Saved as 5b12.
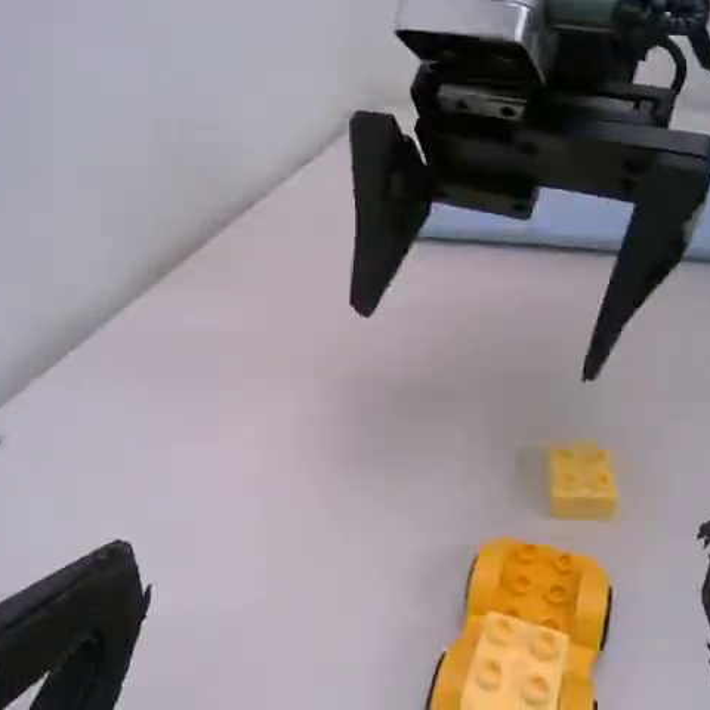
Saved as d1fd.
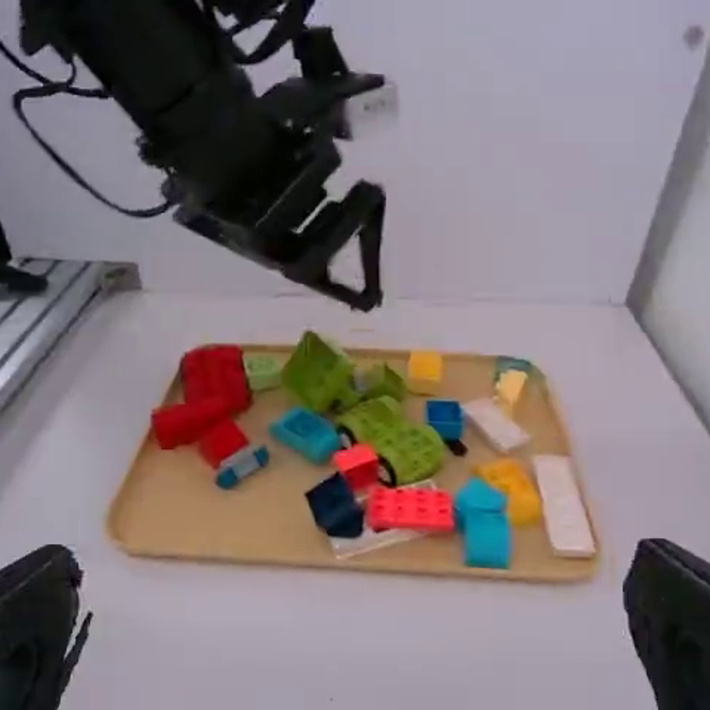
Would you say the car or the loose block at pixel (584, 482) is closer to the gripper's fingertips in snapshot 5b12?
car

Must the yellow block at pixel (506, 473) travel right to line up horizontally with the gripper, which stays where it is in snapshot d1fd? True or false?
false

